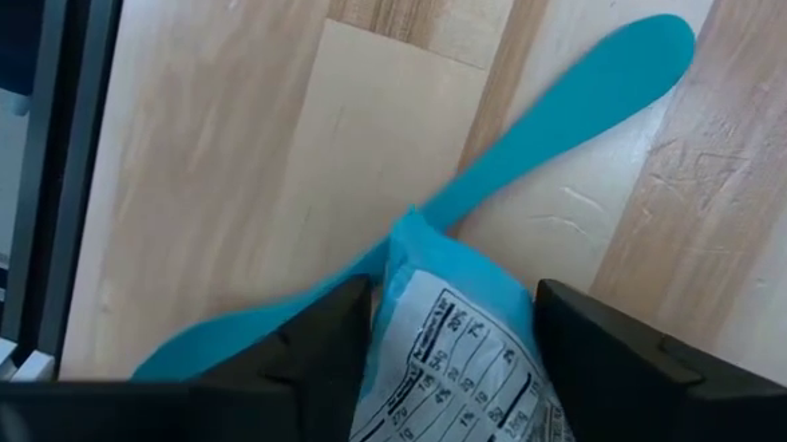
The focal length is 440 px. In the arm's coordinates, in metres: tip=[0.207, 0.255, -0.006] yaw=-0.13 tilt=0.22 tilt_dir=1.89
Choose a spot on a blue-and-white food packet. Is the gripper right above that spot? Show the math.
Blue-and-white food packet: pixel (458, 402)
Where the gripper would land: (457, 295)
Gap right in the image ≈ 0.001 m
Gap up in the image ≈ -0.013 m
Image right, in the arm's axes = (cos(yaw), sin(yaw)) = (cos(-0.13), sin(-0.13)) = (0.992, -0.130)
Image up, in the arm's axes = (-sin(yaw), cos(yaw)) = (0.130, 0.992)
Move = gap right × image right + gap up × image up = 0.001 × (0.992, -0.130) + (-0.013) × (0.130, 0.992) = (-0.001, -0.013) m
New position = tip + move = (0.207, 0.255) + (-0.001, -0.013) = (0.206, 0.242) m
Length of the move = √((-0.001)² + (-0.013)²) = 0.013 m
Lined up (within 0.02 m)? 0.013 < 0.02, so yes
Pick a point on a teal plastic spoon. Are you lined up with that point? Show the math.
Teal plastic spoon: pixel (633, 66)
Where the gripper would land: (457, 295)
Gap right in the image ≈ 0.041 m
Gap up in the image ≈ 0.056 m
Image right, in the arm's axes = (cos(yaw), sin(yaw)) = (cos(-0.13), sin(-0.13)) = (0.992, -0.130)
Image up, in the arm's axes = (-sin(yaw), cos(yaw)) = (0.130, 0.992)
Move = gap right × image right + gap up × image up = 0.041 × (0.992, -0.130) + 0.056 × (0.130, 0.992) = (0.048, 0.050) m
New position = tip + move = (0.207, 0.255) + (0.048, 0.050) = (0.255, 0.305) m
Length of the move = √(0.048² + 0.050²) = 0.069 m
Lined up (within 0.02 m)? 0.069 ≥ 0.02, so no
